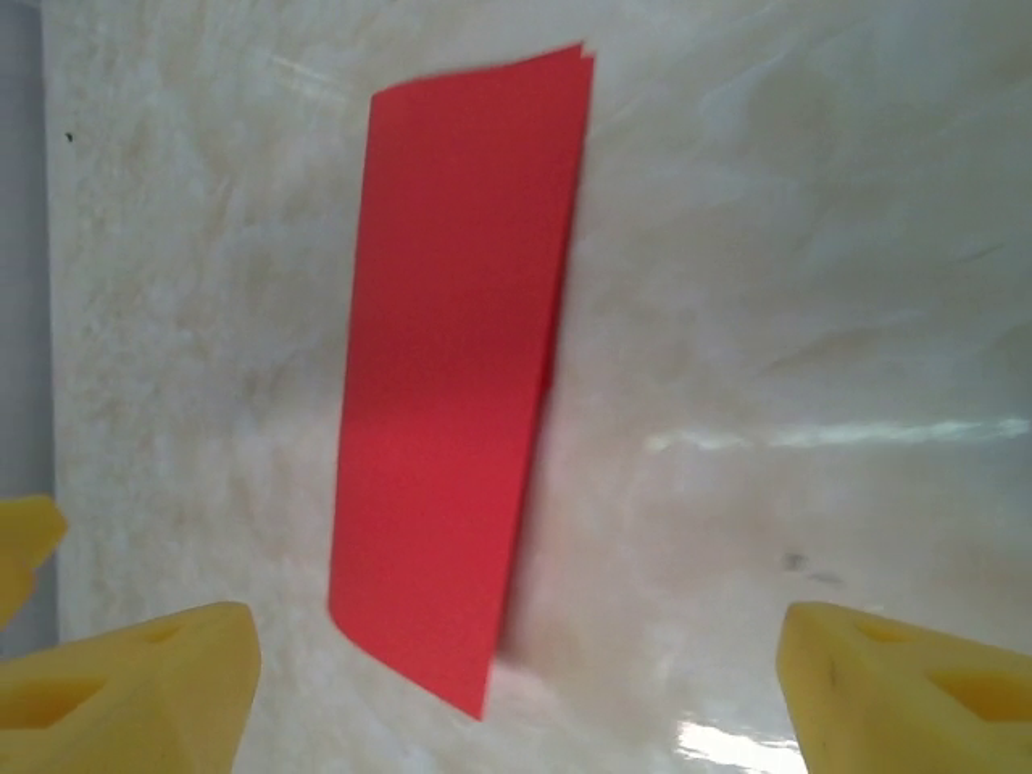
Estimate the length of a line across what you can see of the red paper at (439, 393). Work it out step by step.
Actual size ≈ 20.3 cm
Endpoints: (401, 672), (485, 70)
Apparent size = √((485 - 401)² + (672 - 70)²) = 608 px
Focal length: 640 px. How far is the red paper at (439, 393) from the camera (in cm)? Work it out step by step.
Distance from the camera = focal length × actual size / apparent size = 640 × 20.3 / 608 = 21.4 cm
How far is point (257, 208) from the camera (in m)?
0.293
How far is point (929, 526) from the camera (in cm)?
12.0
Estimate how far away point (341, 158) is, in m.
0.248
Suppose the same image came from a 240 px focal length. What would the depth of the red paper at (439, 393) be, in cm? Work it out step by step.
Distance from the camera = focal length × actual size / apparent size = 240 × 20.3 / 608 = 8.0 cm
